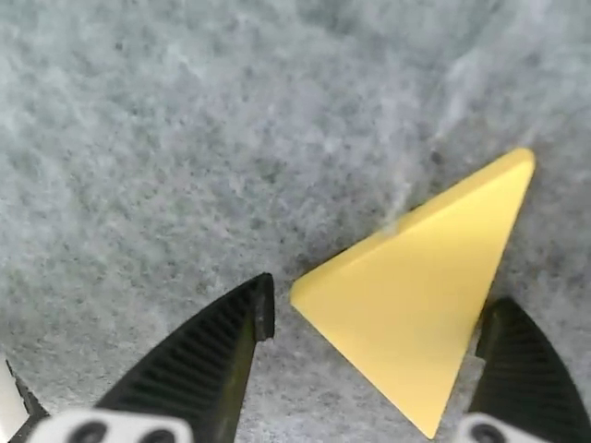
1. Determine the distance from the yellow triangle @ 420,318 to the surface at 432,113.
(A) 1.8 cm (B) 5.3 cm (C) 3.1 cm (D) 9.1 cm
(B) 5.3 cm
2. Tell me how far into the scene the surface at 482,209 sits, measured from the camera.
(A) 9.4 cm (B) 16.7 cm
(A) 9.4 cm
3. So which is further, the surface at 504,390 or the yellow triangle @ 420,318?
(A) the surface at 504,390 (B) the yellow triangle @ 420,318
(B) the yellow triangle @ 420,318
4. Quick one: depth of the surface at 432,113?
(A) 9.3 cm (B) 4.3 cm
(A) 9.3 cm
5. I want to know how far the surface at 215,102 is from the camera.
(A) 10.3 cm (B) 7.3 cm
(A) 10.3 cm
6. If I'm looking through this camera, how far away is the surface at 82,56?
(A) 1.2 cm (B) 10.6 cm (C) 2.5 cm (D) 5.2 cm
(B) 10.6 cm
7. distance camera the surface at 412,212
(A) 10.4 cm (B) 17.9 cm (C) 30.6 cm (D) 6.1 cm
(A) 10.4 cm
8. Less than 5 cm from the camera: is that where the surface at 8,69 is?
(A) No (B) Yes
(A) No
